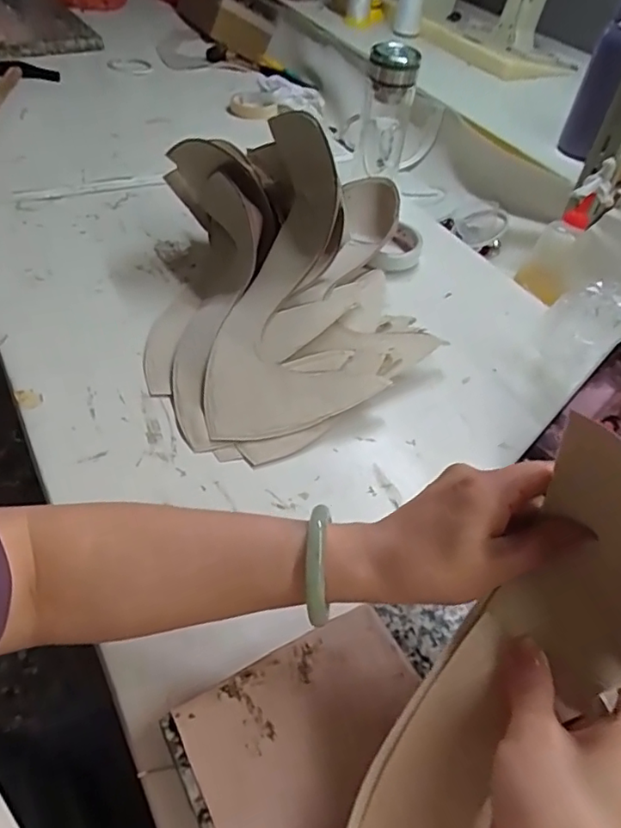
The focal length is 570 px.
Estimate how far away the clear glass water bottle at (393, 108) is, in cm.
80.2
